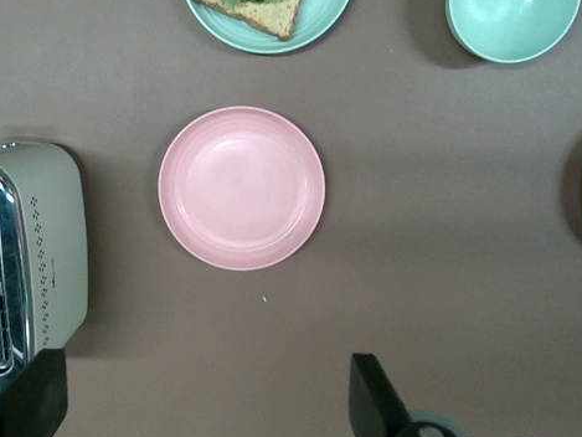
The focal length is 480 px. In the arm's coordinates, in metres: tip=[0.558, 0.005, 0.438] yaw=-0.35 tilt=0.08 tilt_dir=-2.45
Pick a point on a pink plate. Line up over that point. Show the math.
Pink plate: pixel (242, 174)
Going straight down, the gripper lands at: (245, 193)
Error right in the image ≈ -0.004 m
Error up in the image ≈ 0.024 m
Image right, in the arm's axes = (cos(yaw), sin(yaw)) = (cos(-0.35), sin(-0.35)) = (0.939, -0.343)
Image up, in the arm's axes = (-sin(yaw), cos(yaw)) = (0.343, 0.939)
Move = error right · image right + error up · image up = -0.004 · (0.939, -0.343) + 0.024 · (0.343, 0.939) = (0.004, 0.024) m
New position = tip + move = (0.558, 0.005) + (0.004, 0.024) = (0.562, 0.029) m
Distance to move = √(0.004² + 0.024²) = 0.024 m
Lined up before moving (within 0.02 m)? 0.024 ≥ 0.02, so no
